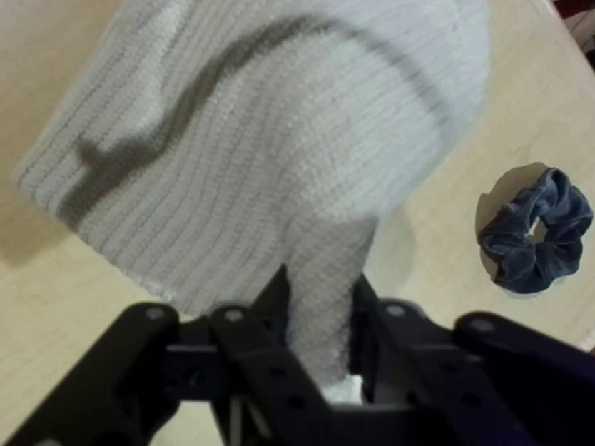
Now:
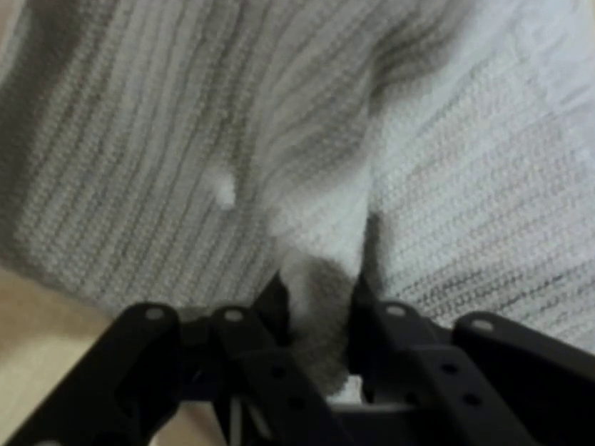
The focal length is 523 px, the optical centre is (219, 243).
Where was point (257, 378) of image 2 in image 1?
on the gripper
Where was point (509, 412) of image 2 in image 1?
on the gripper
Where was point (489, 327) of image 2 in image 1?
on the gripper
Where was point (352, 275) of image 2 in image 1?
moved
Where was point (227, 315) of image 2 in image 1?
on the gripper
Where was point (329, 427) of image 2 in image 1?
on the gripper
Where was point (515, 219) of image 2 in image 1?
out of view
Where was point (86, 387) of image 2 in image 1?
on the gripper
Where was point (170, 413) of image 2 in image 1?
on the gripper
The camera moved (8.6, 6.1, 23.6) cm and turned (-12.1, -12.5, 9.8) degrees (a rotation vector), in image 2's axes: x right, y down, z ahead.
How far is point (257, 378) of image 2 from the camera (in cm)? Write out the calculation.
Match in image 1: it moves with the camera, so can't triangulate
Depth by eye: about 9.7 cm
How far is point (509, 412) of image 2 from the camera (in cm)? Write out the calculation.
Match in image 1: it moves with the camera, so can't triangulate
Depth by eye: about 8.7 cm
